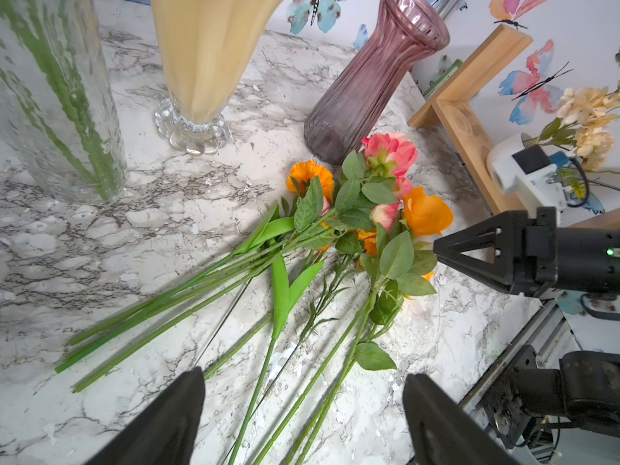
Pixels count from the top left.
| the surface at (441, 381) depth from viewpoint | 39.4 cm |
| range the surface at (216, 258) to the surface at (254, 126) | 21.8 cm |
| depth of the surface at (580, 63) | 55.2 cm |
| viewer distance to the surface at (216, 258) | 30.9 cm |
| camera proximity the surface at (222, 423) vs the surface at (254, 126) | the surface at (222, 423) |
